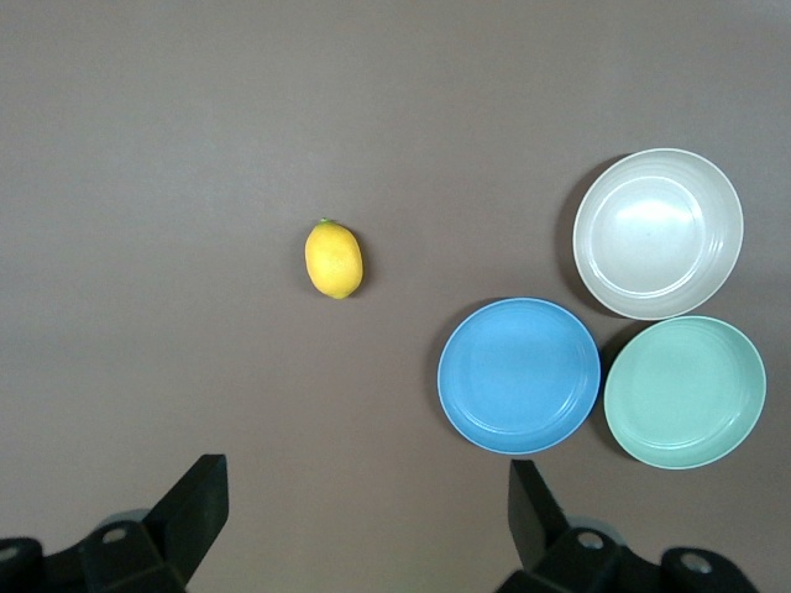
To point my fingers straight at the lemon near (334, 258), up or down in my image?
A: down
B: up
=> B: up
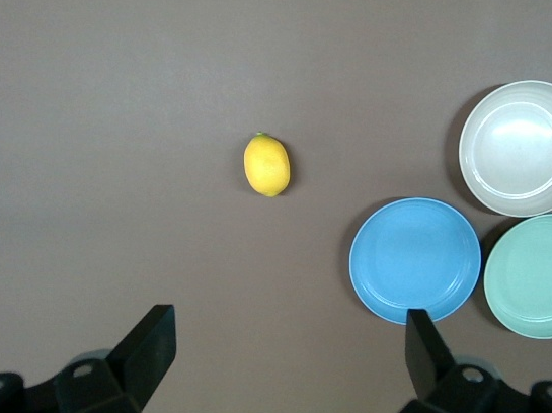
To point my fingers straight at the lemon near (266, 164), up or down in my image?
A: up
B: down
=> A: up
